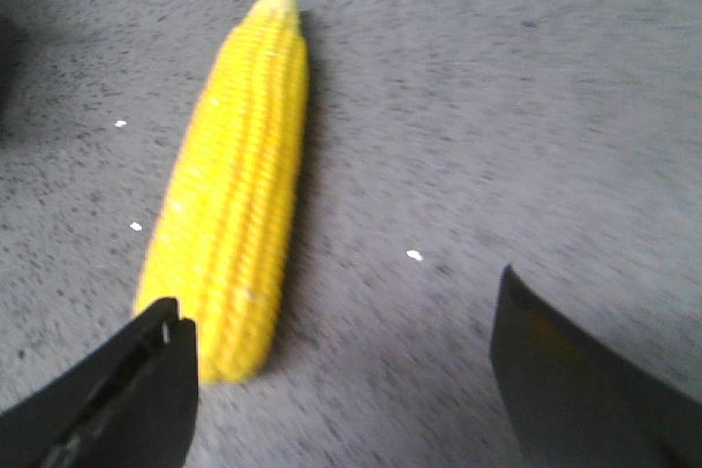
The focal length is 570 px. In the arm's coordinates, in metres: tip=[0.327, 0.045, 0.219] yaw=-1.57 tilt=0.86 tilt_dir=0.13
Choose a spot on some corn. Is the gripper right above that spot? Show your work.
Corn: pixel (238, 174)
Going straight down, the gripper lands at: (391, 401)
Gap right in the picture ≈ -0.049 m
Gap up in the picture ≈ 0.077 m
Picture right, in the arm's axes = (cos(yaw), sin(yaw)) = (cos(-1.57), sin(-1.57)) = (0.001, -1.000)
Picture up, in the arm's axes = (-sin(yaw), cos(yaw)) = (1.000, 0.001)
Move = gap right · picture right + gap up · picture up = -0.049 · (0.001, -1.000) + 0.077 · (1.000, 0.001) = (0.077, 0.049) m
New position = tip + move = (0.327, 0.045) + (0.077, 0.049) = (0.404, 0.094) m
Length of the move = √(0.077² + 0.049²) = 0.091 m
Lined up (within 0.02 m)? 0.091 ≥ 0.02, so no
